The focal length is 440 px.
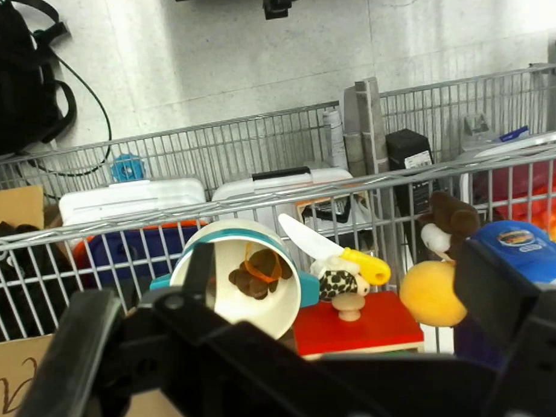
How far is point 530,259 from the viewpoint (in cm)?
39.8

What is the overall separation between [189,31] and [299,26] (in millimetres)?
261

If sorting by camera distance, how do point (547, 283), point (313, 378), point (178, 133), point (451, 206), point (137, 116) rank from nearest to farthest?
point (313, 378) < point (547, 283) < point (451, 206) < point (178, 133) < point (137, 116)

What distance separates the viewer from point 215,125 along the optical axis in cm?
102.8

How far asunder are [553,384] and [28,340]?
0.520 m

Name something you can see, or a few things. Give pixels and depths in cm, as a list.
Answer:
- rack [53,231]: 46.0 cm
- white pot [271,315]: 45.0 cm
- brown plush toy [259,282]: 43.8 cm

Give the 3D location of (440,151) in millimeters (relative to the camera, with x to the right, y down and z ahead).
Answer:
(389, -137, 1079)

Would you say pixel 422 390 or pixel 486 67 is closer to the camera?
pixel 422 390

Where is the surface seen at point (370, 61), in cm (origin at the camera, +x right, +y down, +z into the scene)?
(22.5, -36.1, 109.7)

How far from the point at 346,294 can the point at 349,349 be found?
0.059m

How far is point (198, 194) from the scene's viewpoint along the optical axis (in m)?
0.864

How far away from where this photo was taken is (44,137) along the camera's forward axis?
1009 mm

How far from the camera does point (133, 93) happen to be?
3.572 ft

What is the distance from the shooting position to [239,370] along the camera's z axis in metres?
0.083

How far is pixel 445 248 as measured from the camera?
43.5 cm

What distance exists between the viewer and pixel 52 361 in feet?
0.294

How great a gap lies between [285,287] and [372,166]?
23.55 inches

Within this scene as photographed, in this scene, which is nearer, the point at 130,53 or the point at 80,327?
the point at 80,327
